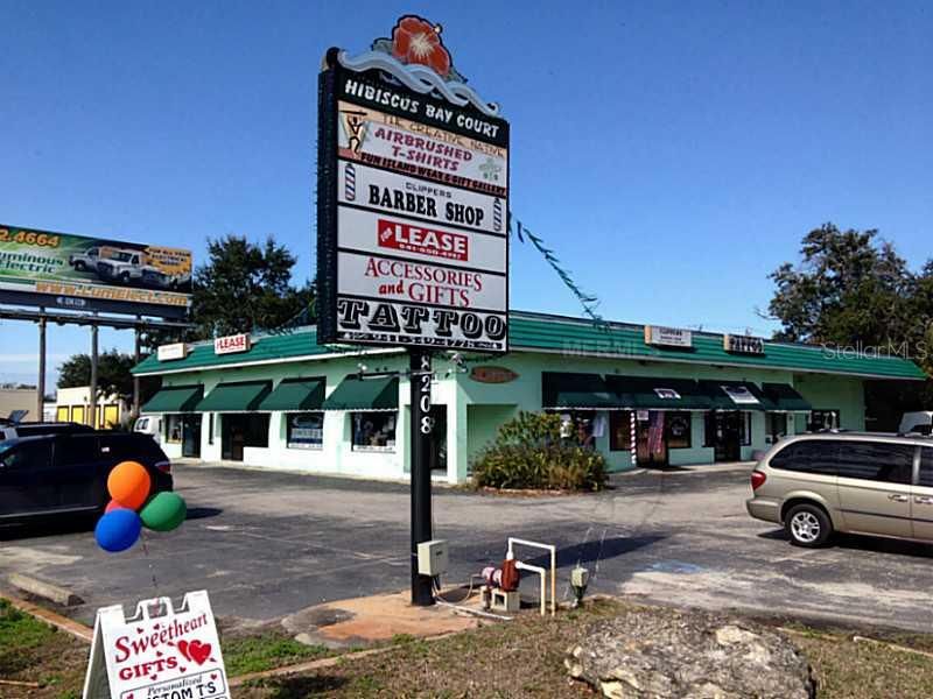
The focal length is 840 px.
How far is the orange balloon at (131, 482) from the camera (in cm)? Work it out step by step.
Endpoints: (129, 460), (129, 509)
Actual size ≈ 31.5 cm
Size in pixels = 509 - 460 = 49 px
Depth = focal length · actual size / size in pixels = 840 · 31.5 / 49 = 540.0 cm
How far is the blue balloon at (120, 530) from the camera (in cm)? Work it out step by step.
Endpoints: (94, 530), (141, 530)
Actual size ≈ 30.3 cm
Size in pixels = 141 - 94 = 47 px
Depth = focal length · actual size / size in pixels = 840 · 30.3 / 47 = 541.5 cm
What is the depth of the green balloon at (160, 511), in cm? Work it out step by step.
Endpoints: (139, 512), (187, 512)
Actual size ≈ 31.7 cm
Size in pixels = 187 - 139 = 48 px
Depth = focal length · actual size / size in pixels = 840 · 31.7 / 48 = 554.8 cm
